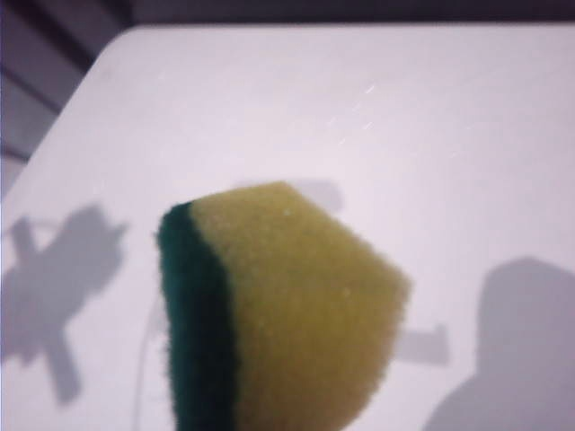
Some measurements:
<question>Which is farther out, the spot at (538, 257) or the spot at (230, 162)?</question>
<answer>When the spot at (538, 257) and the spot at (230, 162) are compared by camera distance, the farther is the spot at (230, 162).</answer>
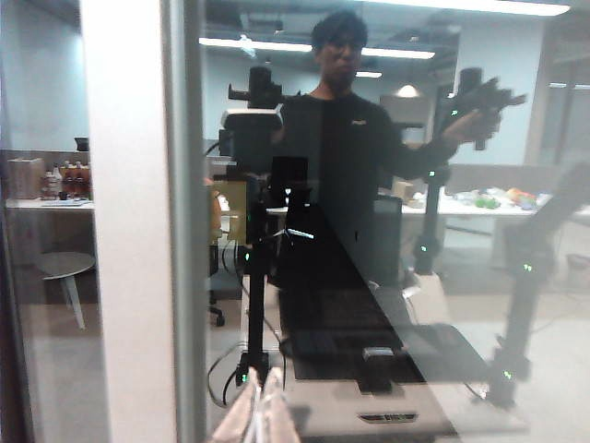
<question>Which is farther out, the spot at (238, 413) or the spot at (165, 422)?</question>
<answer>When the spot at (238, 413) and the spot at (165, 422) are compared by camera distance, the farther is the spot at (165, 422).</answer>
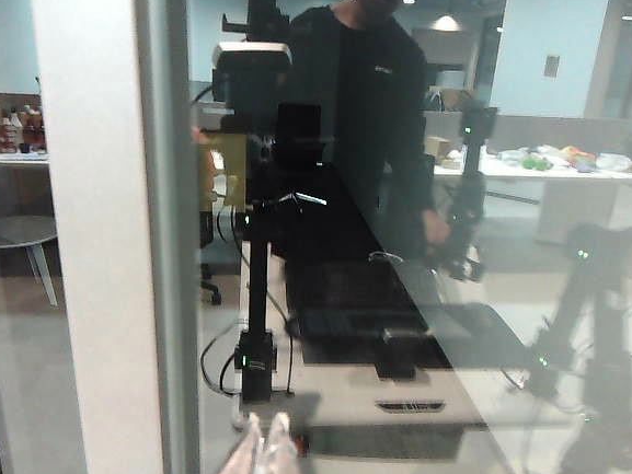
<question>Which is farther out, the spot at (436, 469) or the spot at (364, 368)?</question>
<answer>When the spot at (436, 469) and the spot at (364, 368) are compared by camera distance, the farther is the spot at (364, 368).</answer>
